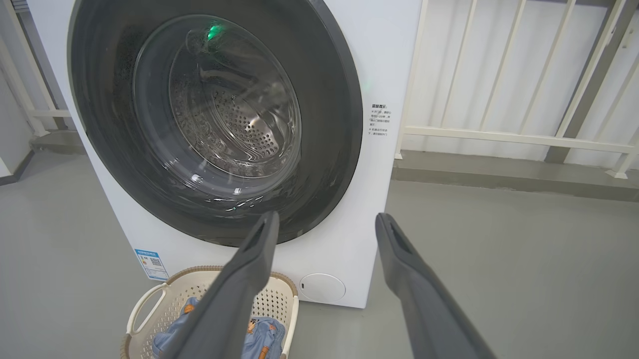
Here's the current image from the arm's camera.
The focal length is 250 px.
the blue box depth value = no blue box in view
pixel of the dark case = not visible
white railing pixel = (503, 134)
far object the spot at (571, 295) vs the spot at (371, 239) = the spot at (571, 295)
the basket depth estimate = 503 mm
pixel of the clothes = (261, 339)
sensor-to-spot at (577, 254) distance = 761 mm
